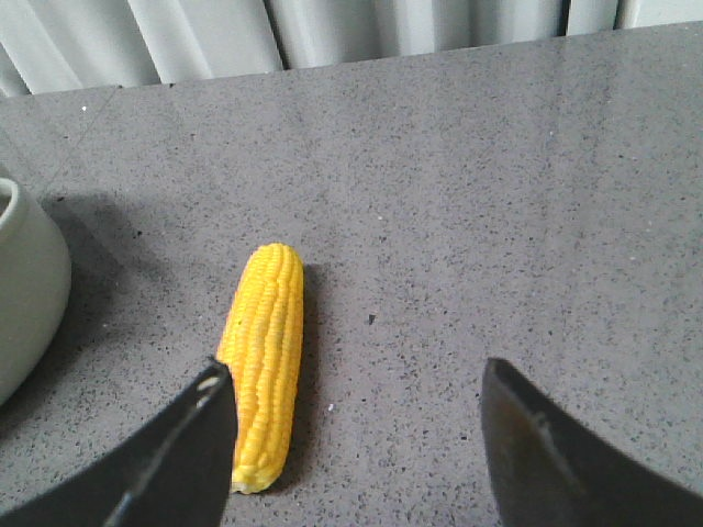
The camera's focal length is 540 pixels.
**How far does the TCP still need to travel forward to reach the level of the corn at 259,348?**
163 mm in the pointing direction.

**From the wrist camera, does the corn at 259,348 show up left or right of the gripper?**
Pretty sure it's left.

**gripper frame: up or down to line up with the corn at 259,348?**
It's down in the gripper's frame.

